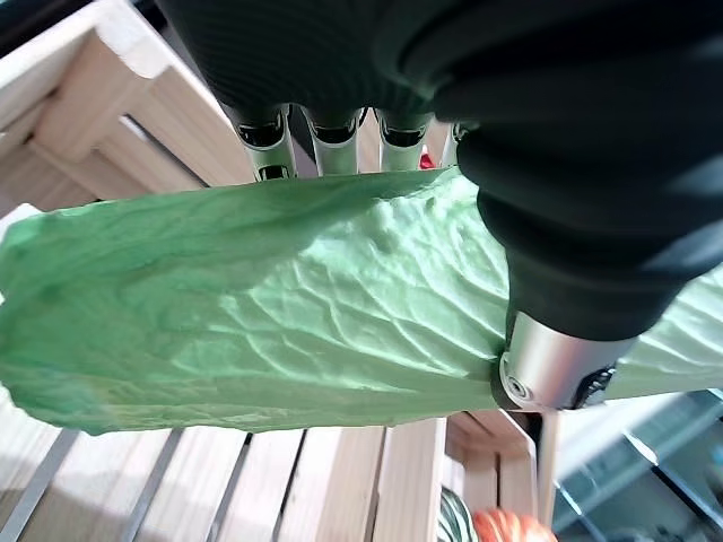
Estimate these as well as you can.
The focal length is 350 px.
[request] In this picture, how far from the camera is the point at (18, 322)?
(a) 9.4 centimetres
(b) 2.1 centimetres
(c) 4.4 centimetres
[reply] (a)
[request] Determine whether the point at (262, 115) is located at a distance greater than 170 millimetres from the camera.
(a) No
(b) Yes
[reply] (a)
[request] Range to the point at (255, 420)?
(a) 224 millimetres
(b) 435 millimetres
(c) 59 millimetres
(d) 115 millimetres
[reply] (d)
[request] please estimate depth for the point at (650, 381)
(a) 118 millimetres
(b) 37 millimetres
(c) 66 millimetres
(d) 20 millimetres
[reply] (a)
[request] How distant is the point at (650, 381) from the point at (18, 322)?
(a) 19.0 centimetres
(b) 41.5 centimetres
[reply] (a)
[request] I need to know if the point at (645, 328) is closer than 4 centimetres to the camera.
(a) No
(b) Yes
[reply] (a)
